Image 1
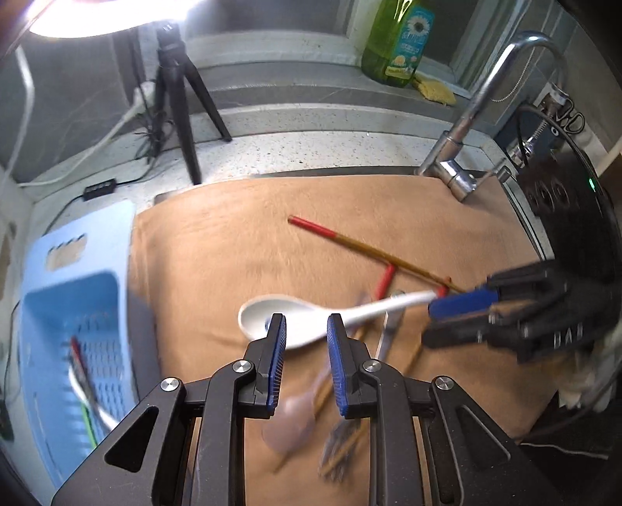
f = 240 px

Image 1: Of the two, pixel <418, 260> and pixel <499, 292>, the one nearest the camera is pixel <499, 292>.
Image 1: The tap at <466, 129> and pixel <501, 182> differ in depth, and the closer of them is the tap at <466, 129>.
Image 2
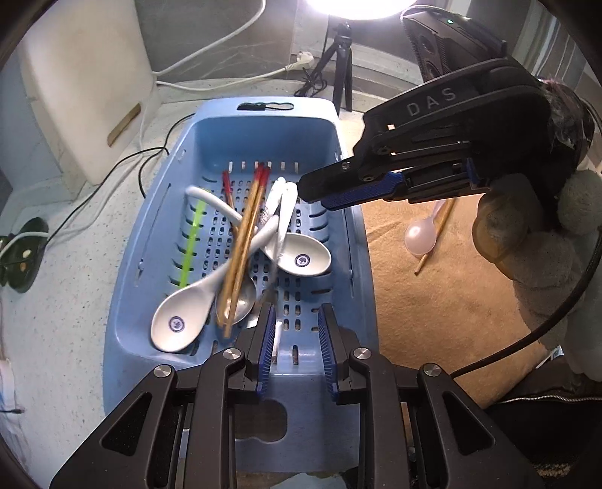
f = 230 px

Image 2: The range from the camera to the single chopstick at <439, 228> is 24.2cm.
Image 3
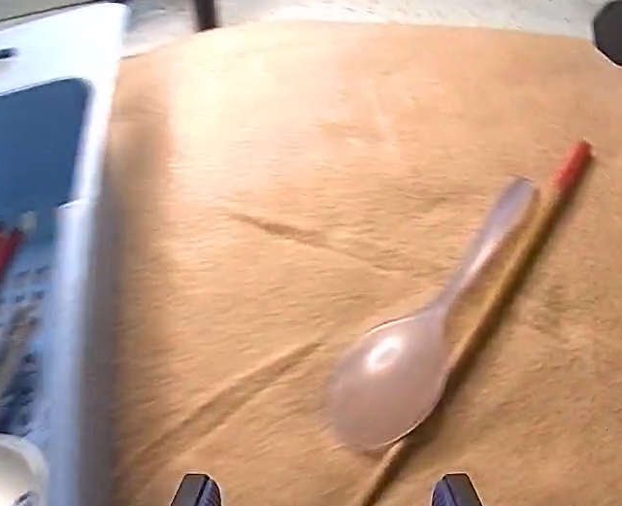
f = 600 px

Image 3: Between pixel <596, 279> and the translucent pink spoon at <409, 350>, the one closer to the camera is the translucent pink spoon at <409, 350>.
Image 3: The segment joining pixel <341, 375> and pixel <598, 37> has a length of 13.7cm.
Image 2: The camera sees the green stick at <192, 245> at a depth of 22.6cm.
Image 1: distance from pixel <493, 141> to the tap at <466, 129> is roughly 38.8cm
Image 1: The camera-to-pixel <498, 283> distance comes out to 14.5cm.
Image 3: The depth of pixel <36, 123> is 24.1cm.
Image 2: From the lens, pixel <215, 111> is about 24.0cm away.
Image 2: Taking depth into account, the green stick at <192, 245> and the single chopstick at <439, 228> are 28.4cm apart.
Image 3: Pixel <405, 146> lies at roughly 27.7cm from the camera.
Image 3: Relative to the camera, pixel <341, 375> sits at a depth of 20.3cm.
